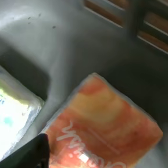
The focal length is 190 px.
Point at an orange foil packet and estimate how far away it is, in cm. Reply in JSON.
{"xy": [107, 127], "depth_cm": 9.8}
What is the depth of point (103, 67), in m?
0.125
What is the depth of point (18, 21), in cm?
12.8
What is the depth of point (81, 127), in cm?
9.8
